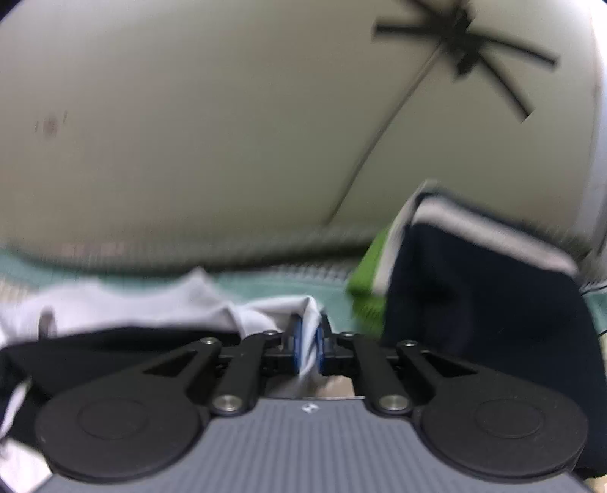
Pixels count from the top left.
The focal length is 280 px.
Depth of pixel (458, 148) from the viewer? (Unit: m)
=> 0.289 m
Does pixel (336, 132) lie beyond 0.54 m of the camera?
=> No
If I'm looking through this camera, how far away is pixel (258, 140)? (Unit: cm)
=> 27.5 cm
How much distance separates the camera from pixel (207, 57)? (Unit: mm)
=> 225 mm
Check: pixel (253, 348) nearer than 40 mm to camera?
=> No
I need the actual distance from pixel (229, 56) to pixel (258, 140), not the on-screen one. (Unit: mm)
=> 99 mm
